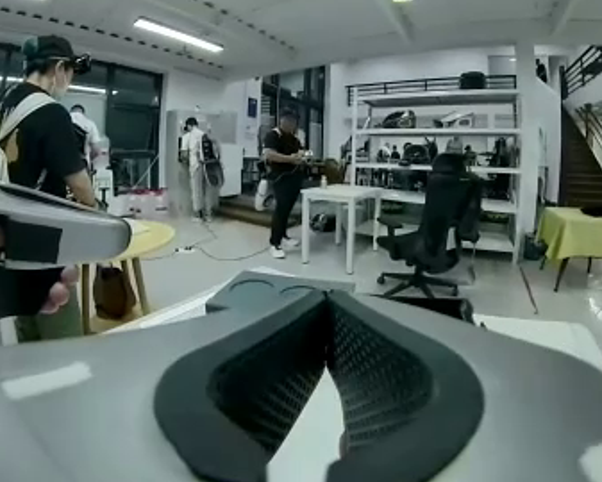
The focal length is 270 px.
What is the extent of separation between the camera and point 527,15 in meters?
1.793

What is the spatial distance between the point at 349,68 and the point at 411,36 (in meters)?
2.888

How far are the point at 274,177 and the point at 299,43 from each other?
239.7 cm

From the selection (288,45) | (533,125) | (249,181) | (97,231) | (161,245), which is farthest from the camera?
(249,181)

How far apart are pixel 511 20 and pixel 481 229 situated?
2.783m

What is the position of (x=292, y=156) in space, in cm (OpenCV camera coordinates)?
(-10.9, -91.9, 286.1)

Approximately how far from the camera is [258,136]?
5830mm

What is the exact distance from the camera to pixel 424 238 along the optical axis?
1.750m

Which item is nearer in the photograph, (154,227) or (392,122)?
(154,227)

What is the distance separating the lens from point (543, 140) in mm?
3445

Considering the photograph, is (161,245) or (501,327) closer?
(501,327)

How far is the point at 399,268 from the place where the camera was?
8.701 ft

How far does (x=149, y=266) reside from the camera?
8.639 feet

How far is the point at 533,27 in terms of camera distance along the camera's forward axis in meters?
1.891

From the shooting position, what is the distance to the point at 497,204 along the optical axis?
264.8 centimetres

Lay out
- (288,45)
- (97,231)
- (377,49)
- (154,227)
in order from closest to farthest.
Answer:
(97,231), (154,227), (377,49), (288,45)

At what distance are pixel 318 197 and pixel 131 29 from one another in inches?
147.83

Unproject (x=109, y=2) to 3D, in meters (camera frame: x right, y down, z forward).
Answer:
(-2.456, -2.638, 2.100)

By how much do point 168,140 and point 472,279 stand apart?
4.980 m

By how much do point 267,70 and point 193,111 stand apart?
5.020 feet

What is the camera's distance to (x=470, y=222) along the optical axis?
1.996 m

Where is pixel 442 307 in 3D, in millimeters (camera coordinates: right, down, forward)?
(276, 145, 512)

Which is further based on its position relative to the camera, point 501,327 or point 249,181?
point 249,181
